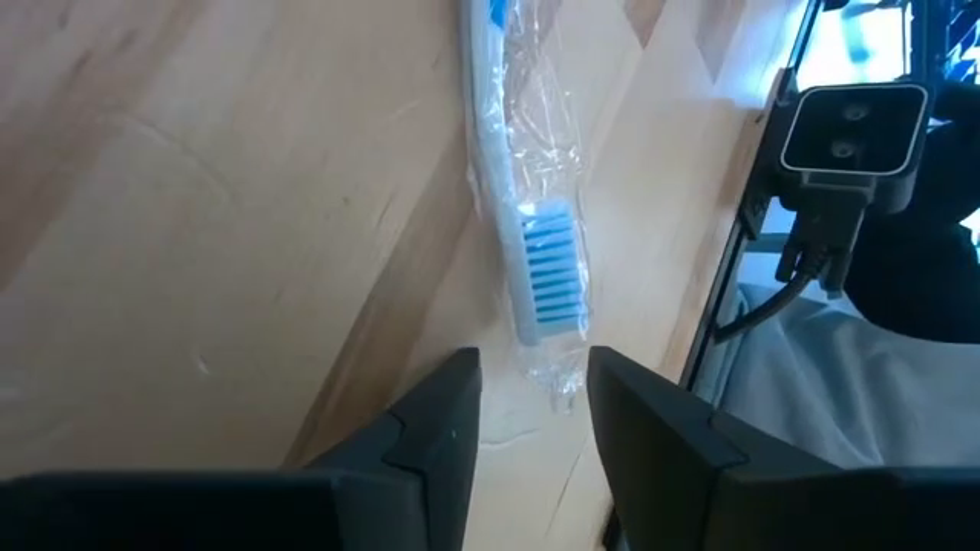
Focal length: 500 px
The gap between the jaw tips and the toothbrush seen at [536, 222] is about 3.3 cm.
